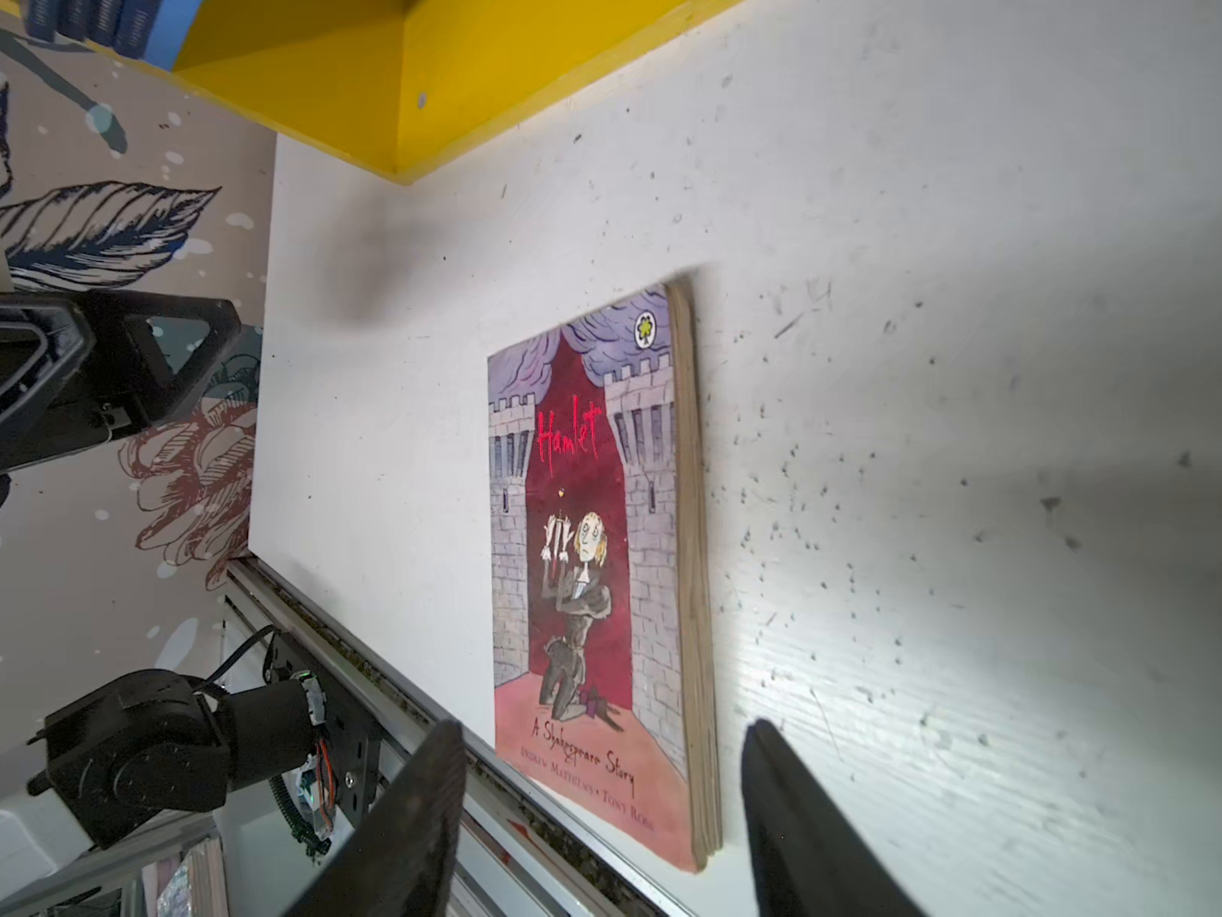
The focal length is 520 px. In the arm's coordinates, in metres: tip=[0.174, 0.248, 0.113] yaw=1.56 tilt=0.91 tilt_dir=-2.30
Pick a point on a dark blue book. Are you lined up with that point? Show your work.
Dark blue book: pixel (124, 43)
Where the gripper would land if it went straight down: (815, 635)
Offset right in the image ≈ -0.246 m
Offset up in the image ≈ 0.238 m
Image right, in the arm's axes = (cos(yaw), sin(yaw)) = (cos(1.56), sin(1.56)) = (0.011, 1.000)
Image up, in the arm's axes = (-sin(yaw), cos(yaw)) = (-1.000, 0.011)
Move = offset right × image right + offset up × image up = -0.246 × (0.011, 1.000) + 0.238 × (-1.000, 0.011) = (-0.241, -0.243) m
New position = tip + move = (0.174, 0.248) + (-0.241, -0.243) = (-0.067, 0.005) m
Length of the move = √((-0.241)² + (-0.243)²) = 0.342 m
Lined up (within 0.02 m)? 0.342 ≥ 0.02, so no
